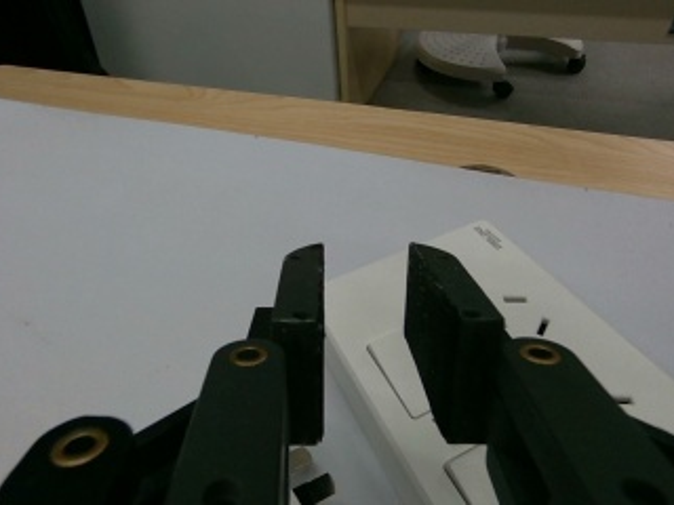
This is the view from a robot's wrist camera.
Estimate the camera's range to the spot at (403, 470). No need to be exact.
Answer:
0.13 meters, roughly.
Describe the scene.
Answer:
A black two-fingered gripper reaches over a pale work surface with a light wooden edge. A flat white plastic object with slots and square panels lies beneath its right side. Beyond the surface are grey flooring, wooden furniture and part of a wheeled base.
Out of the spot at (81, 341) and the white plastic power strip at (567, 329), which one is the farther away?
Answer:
Probably the spot at (81, 341).
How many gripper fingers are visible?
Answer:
Two fingers.
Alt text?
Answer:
A black gripper hovers over a white slotted plastic panel on a pale, wood-edged table.
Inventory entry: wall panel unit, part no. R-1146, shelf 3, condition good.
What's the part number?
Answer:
The part number is R-1146.
